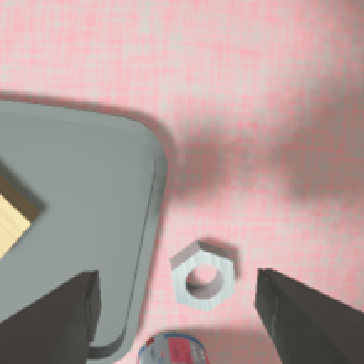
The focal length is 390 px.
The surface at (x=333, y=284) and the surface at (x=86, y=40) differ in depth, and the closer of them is the surface at (x=86, y=40).
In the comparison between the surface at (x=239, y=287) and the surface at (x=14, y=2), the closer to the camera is the surface at (x=14, y=2).
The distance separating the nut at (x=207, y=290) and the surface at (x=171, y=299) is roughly 27 mm.
